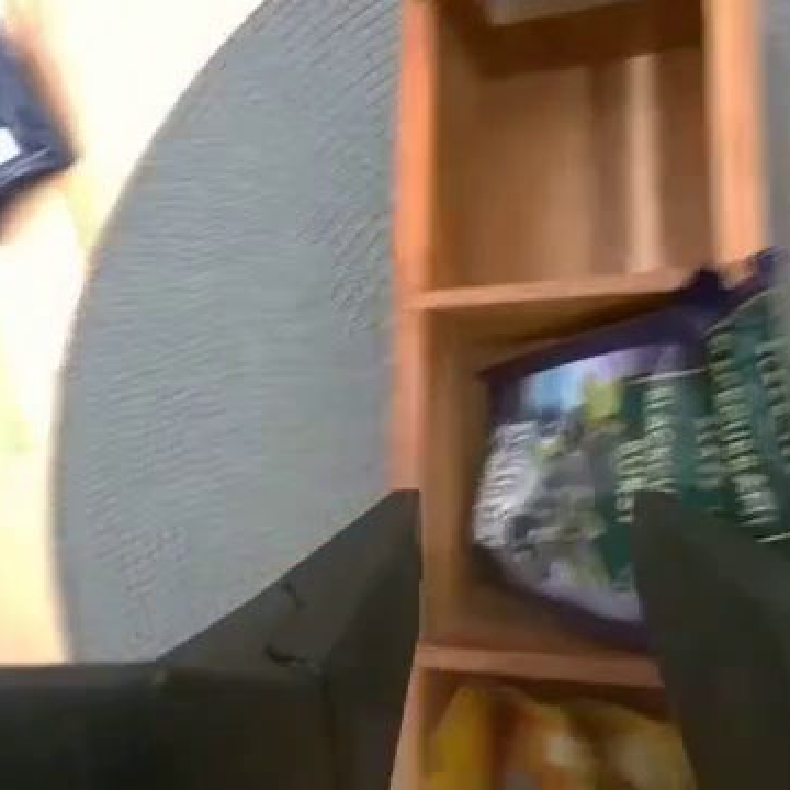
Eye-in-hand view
* **fingertip-to-dark sachet at <637, 468> lateral offset:** right 2 centimeters
* **forward reach from the jaw tips to the dark sachet at <637, 468>:** 3 centimeters
